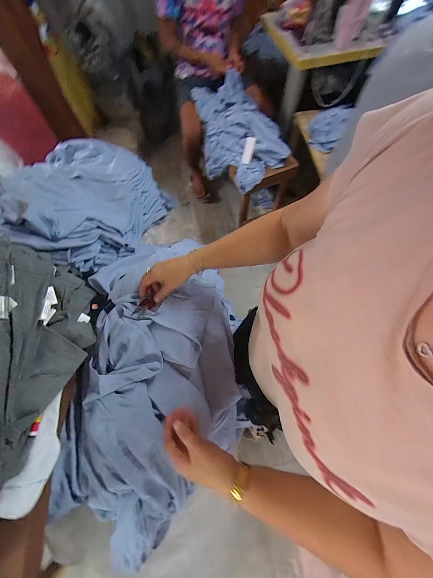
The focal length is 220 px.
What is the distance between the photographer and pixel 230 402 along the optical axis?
0.449m

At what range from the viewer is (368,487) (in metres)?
0.172

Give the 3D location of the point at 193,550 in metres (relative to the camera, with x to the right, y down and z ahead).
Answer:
(-0.045, 0.505, 0.425)

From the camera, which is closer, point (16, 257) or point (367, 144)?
point (367, 144)

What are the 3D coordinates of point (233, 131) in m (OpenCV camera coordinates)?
(0.089, -0.817, 1.138)

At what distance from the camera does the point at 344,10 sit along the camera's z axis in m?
1.004

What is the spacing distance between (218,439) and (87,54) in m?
2.246

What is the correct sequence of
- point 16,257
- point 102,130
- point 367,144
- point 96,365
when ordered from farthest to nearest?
point 102,130, point 96,365, point 16,257, point 367,144

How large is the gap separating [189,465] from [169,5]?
1.870 meters

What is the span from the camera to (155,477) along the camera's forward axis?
364 millimetres

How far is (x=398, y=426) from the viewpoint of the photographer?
6.27 inches

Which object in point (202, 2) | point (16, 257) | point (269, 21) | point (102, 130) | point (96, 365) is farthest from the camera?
point (102, 130)

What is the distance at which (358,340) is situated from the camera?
0.186 m

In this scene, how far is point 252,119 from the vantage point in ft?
3.742

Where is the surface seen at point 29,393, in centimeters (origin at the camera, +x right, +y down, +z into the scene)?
(-30.7, 17.1, 36.1)

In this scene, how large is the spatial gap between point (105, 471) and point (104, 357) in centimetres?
19.2

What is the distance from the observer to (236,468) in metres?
0.313

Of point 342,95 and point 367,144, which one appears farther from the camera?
point 342,95

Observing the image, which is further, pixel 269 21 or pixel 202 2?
pixel 269 21

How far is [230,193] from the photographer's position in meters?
1.744

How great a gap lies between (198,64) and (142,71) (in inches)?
28.07

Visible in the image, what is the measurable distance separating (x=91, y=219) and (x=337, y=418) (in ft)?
2.235

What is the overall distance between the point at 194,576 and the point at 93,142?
1.330 meters
